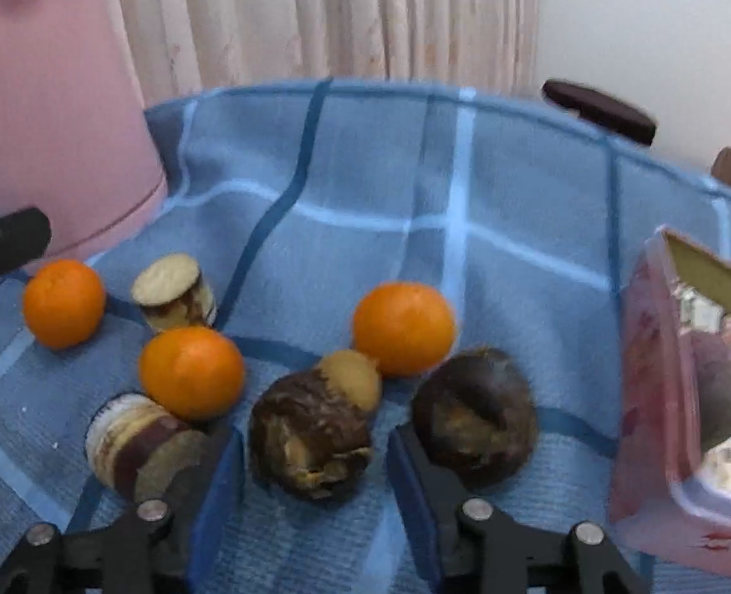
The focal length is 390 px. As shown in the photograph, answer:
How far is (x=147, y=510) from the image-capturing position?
0.064 meters

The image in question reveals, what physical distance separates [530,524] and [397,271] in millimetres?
131

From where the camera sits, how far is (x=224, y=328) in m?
0.166

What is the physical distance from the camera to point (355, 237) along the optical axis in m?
0.214

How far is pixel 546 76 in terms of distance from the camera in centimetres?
195.1

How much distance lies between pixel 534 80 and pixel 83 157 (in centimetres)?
253.5

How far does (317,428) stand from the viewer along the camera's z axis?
97mm

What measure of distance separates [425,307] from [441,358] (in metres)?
0.020

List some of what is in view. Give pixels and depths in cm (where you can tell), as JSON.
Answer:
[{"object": "dark fruit", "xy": [309, 436], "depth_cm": 9.7}, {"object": "tin", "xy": [662, 412]}]

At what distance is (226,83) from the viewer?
2.955ft

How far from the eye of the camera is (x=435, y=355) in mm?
141

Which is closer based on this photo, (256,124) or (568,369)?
(568,369)

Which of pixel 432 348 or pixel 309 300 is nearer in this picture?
pixel 432 348

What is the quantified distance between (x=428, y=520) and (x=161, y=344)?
0.102m

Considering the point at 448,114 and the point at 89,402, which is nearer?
the point at 89,402

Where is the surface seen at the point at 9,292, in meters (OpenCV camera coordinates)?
(-0.245, -0.011, 0.188)

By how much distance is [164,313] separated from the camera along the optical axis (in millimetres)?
145

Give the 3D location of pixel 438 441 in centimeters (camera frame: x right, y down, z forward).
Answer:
(2.3, 4.3, 11.0)
